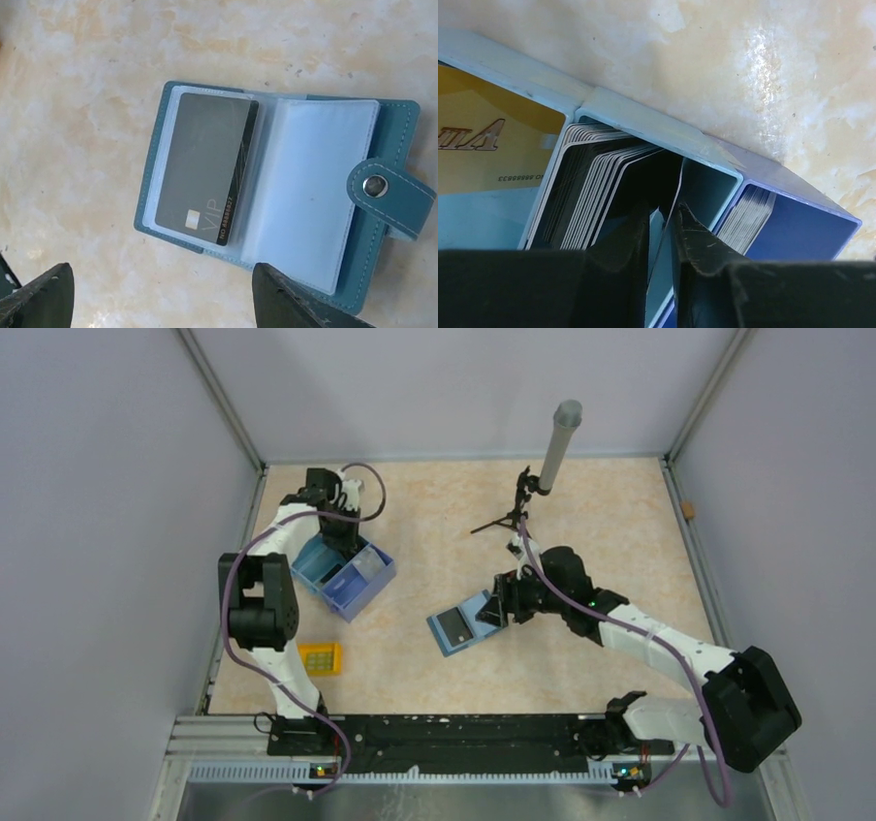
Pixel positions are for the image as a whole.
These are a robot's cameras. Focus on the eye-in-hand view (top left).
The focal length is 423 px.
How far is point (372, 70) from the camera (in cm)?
21.7
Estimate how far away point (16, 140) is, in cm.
37.7
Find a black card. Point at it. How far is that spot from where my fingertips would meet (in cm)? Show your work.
Where the fingertips would meet: at (163, 272), depth ≈ 14.9 cm
Black card: at (209, 168), depth ≈ 25.3 cm
Forward = object depth - fingertip depth = 25.3 - 14.9 = 10.4 cm
Right of the fingertips ≈ 2.5 cm
Down from the fingertips ≈ -4.8 cm
Total distance = √(forward² + right² + down²) = √(10.4² + 2.5² + (-4.8)²) = 11.7 cm
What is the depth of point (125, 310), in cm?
30.4
